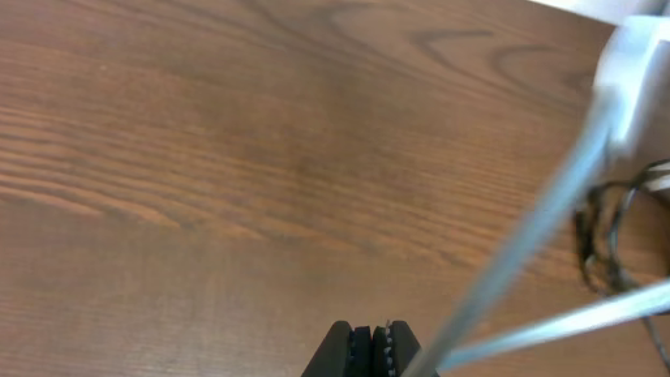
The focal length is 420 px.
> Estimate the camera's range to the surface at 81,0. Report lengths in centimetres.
Around 42.3 centimetres.
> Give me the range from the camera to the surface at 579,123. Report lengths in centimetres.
48.2 centimetres from the camera.
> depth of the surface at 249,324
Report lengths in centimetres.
The surface at 249,324 sits about 36.4 centimetres away.
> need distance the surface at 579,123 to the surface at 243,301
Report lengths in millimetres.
It comes to 425 millimetres.
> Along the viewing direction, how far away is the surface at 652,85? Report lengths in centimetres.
It's about 51.9 centimetres away.
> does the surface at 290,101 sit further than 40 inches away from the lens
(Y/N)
N
